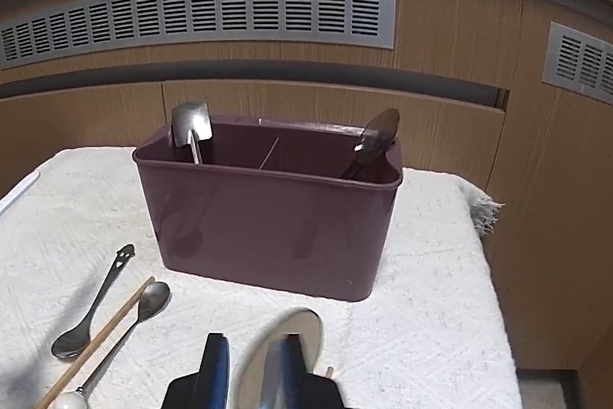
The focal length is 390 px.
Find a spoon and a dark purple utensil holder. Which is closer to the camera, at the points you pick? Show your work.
Spoon: pixel (70, 406), depth ≈ 21.4 cm
Dark purple utensil holder: pixel (294, 228), depth ≈ 25.8 cm
Depths: 21.4 < 25.8
Answer: spoon
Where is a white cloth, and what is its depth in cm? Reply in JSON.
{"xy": [420, 355], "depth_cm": 24.5}
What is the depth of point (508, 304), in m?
0.55
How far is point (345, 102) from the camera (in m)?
0.43
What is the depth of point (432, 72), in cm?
37.8
